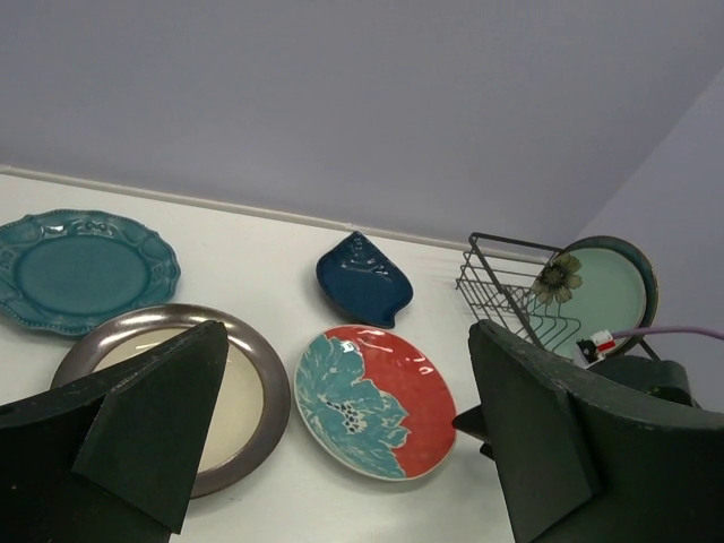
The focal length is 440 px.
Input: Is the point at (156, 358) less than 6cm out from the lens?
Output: No.
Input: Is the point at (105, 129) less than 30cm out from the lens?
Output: No.
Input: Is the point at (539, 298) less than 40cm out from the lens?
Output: No.
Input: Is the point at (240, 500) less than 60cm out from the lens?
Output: Yes.
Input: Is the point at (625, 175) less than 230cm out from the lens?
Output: Yes.
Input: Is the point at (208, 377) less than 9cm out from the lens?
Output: No.
